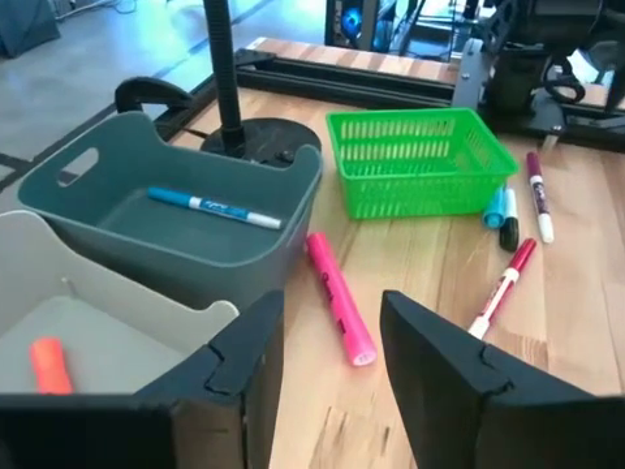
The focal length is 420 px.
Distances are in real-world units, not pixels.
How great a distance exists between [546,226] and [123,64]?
9.438 ft

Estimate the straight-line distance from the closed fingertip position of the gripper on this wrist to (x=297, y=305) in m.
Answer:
0.219

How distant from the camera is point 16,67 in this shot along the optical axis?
8.553 ft

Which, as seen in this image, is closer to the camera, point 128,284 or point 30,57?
point 128,284

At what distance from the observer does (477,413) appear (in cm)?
6.2

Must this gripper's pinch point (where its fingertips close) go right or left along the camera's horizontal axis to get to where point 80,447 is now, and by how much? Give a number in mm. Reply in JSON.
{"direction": "left", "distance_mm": 26}

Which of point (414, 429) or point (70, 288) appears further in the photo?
point (70, 288)

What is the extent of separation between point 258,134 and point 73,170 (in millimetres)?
183

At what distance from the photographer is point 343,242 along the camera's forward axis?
0.375 m

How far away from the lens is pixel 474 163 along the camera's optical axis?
423 millimetres

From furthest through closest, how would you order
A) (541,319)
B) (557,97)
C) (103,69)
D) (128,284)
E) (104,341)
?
(103,69) → (557,97) → (541,319) → (104,341) → (128,284)

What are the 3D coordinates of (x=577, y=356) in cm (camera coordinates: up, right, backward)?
(-8.5, 18.5, -29.8)

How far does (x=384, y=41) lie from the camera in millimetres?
2272

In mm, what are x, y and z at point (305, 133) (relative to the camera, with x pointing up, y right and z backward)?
(107, -8, -448)

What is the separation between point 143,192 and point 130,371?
0.619 ft

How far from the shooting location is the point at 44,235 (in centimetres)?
27.9

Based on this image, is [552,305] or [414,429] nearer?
[414,429]

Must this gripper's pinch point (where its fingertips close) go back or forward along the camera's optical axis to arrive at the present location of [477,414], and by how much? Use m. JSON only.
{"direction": "back", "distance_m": 0.047}

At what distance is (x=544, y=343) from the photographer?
1.000 feet

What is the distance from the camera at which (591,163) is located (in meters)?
0.472

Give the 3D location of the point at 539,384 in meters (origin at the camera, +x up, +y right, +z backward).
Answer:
(-0.022, 0.033, -0.062)

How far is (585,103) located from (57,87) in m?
2.703

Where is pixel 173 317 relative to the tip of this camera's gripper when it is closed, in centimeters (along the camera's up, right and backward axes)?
(-3.1, -9.3, -14.9)

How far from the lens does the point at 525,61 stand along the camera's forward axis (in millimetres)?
462

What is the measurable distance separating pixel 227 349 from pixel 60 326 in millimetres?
290

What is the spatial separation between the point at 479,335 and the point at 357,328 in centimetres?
8.8

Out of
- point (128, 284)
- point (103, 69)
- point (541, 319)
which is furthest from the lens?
point (103, 69)
